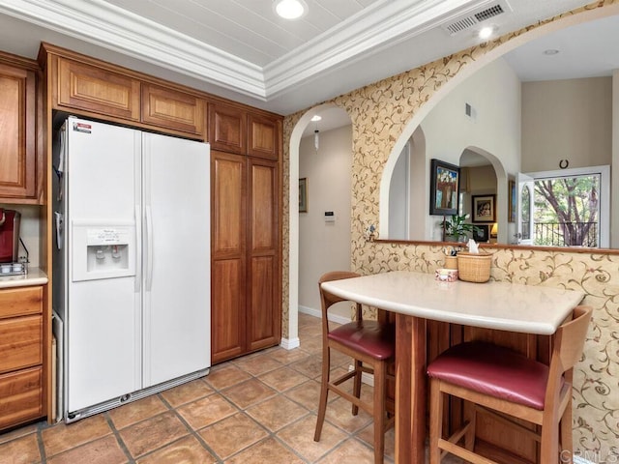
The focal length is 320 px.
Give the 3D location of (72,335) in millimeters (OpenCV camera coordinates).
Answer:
(-1485, 650, 2025)

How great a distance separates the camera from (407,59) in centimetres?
218

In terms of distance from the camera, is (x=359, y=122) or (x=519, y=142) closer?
(x=359, y=122)

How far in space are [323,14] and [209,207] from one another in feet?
5.32

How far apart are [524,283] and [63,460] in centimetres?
269

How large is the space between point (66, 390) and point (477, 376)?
2342 mm

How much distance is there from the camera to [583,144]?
489 cm

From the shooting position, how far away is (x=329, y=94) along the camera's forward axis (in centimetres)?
282

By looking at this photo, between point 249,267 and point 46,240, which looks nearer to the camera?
point 46,240

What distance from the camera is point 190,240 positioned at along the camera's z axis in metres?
2.57

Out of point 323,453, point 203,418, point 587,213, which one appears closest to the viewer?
point 323,453

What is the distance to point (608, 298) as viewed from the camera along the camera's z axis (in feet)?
5.14

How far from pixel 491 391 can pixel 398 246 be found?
4.20ft

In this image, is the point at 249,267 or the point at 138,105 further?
the point at 249,267

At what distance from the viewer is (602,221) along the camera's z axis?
15.5 feet

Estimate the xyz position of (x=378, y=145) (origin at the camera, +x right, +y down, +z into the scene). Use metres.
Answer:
(0.55, -0.68, 2.55)

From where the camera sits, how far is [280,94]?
2779mm

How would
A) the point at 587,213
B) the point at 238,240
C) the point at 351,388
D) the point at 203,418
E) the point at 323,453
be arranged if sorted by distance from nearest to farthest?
1. the point at 323,453
2. the point at 203,418
3. the point at 351,388
4. the point at 238,240
5. the point at 587,213

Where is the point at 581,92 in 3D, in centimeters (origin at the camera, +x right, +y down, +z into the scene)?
(414, -212, 492)

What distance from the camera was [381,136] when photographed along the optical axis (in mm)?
2527

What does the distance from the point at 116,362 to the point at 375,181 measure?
2.27 m

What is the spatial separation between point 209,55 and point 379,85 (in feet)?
4.30

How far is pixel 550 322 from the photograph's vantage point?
1097 mm
